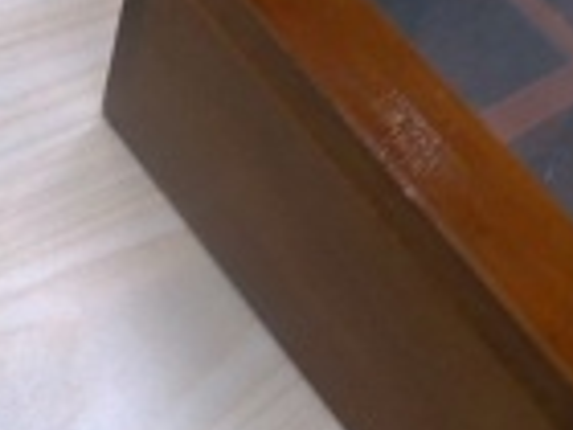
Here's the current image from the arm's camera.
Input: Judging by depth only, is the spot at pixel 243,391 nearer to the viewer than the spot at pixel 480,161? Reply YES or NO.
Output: NO.
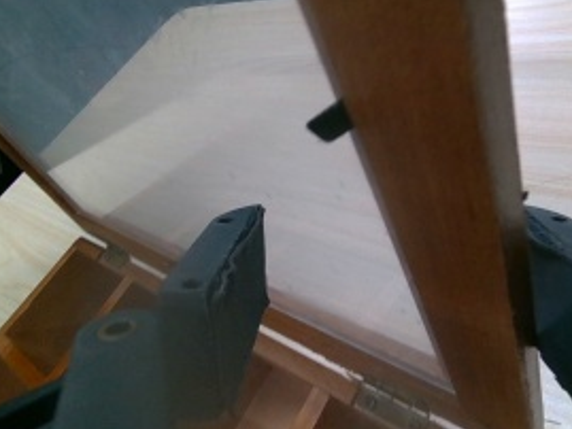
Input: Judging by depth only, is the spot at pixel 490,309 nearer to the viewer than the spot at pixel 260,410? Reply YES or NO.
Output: YES.
